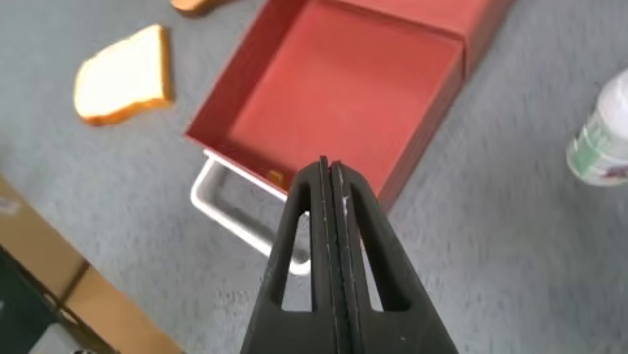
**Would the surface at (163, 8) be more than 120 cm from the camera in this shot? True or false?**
False.

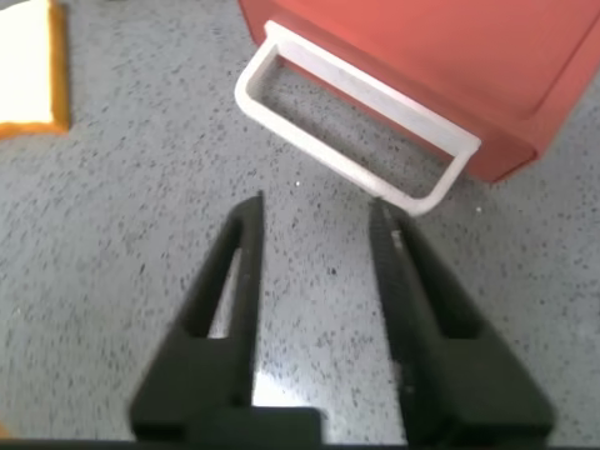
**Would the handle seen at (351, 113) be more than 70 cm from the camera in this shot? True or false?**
False.

